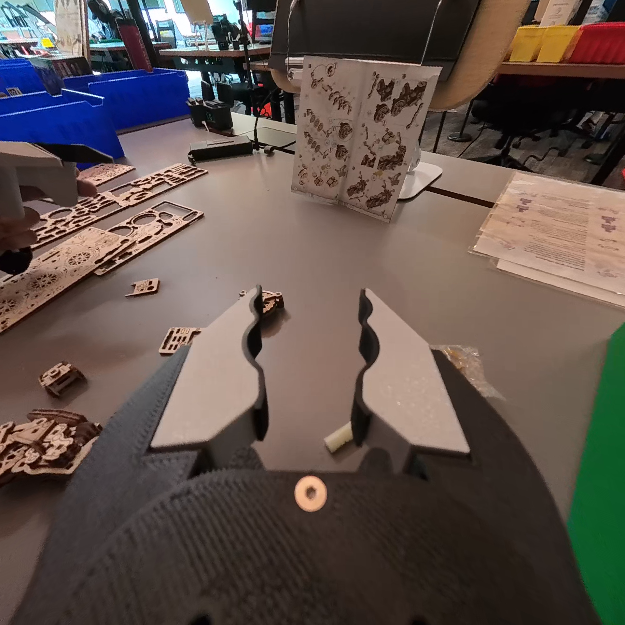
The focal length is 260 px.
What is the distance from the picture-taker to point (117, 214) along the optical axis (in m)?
0.41

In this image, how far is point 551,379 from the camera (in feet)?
0.67

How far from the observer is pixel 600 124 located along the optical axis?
262.5cm

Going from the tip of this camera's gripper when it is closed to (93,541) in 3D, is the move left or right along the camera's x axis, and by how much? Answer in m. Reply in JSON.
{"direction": "left", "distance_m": 0.039}

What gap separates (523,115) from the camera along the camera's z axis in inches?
63.12

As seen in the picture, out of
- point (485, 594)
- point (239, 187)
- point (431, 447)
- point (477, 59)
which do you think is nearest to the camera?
point (485, 594)

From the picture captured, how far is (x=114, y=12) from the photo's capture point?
10.605 ft

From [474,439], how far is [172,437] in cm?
7.3

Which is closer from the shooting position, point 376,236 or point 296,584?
point 296,584

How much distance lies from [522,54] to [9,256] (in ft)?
6.12

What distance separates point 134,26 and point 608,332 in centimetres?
141.3

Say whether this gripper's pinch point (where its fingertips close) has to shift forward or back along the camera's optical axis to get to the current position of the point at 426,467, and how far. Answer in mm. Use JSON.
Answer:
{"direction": "back", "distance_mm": 94}

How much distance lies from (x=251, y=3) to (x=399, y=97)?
7.144 feet

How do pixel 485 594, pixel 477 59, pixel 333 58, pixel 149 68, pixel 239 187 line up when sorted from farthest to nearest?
pixel 149 68 > pixel 239 187 > pixel 333 58 > pixel 477 59 > pixel 485 594

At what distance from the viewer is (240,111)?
290.6 cm

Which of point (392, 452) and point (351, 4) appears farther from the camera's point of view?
point (351, 4)

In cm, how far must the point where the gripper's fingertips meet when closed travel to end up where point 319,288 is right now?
13.2

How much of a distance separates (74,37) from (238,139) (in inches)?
35.96

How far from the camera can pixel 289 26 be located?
37.7 centimetres

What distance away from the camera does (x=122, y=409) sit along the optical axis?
0.228 ft

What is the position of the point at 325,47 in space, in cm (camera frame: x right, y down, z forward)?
(1.7, -35.8, 35.4)

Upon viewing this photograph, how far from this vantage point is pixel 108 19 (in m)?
3.25

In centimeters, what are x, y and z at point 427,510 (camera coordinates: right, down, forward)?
(2.1, 3.6, 4.8)

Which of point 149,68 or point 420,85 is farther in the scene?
point 149,68

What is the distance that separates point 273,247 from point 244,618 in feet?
1.08

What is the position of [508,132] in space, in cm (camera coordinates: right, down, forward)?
(130.3, -119.7, 174.2)

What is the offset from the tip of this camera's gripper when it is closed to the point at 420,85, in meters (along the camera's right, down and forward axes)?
(0.119, -0.237, 0.138)
